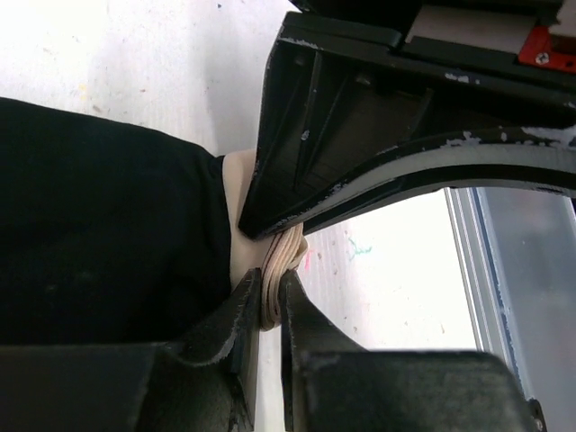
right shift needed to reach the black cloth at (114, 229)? no
